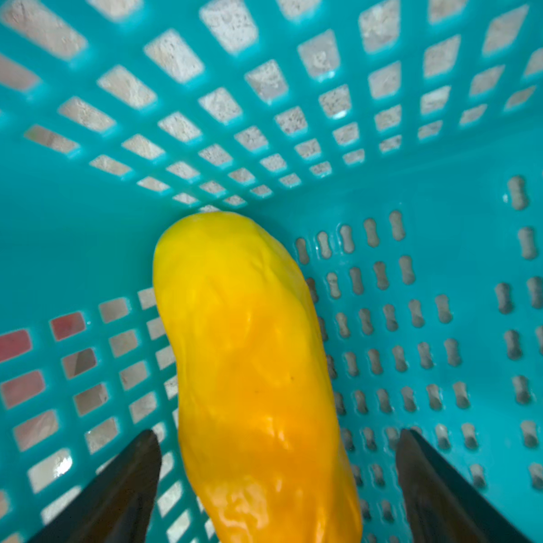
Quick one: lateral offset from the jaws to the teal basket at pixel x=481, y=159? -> Right by 2.5 in
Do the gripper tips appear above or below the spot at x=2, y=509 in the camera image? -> Above
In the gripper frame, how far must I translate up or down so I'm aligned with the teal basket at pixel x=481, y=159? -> Up by 2.9 in
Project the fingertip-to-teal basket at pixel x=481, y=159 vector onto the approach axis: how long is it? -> 1.7 in
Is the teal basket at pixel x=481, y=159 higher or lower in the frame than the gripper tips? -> Higher
